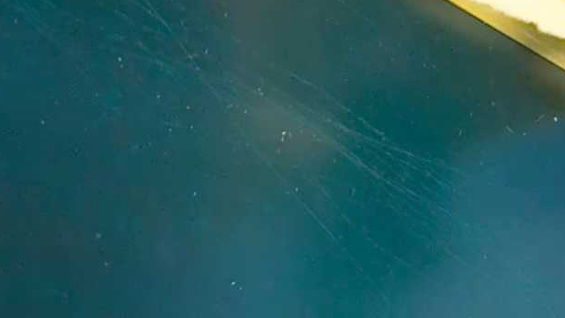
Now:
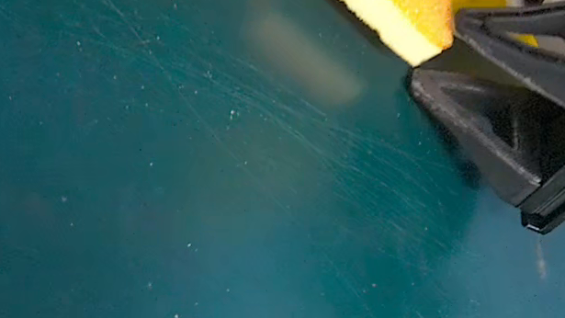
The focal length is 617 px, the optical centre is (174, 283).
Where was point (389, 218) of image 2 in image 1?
[446, 247]
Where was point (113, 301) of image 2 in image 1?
out of view
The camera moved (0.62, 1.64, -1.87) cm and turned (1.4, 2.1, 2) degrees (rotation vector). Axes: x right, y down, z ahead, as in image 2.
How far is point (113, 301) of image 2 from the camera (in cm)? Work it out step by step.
Match in image 1: out of view, so can't triangulate
Estimated depth ≈ 19.0 cm
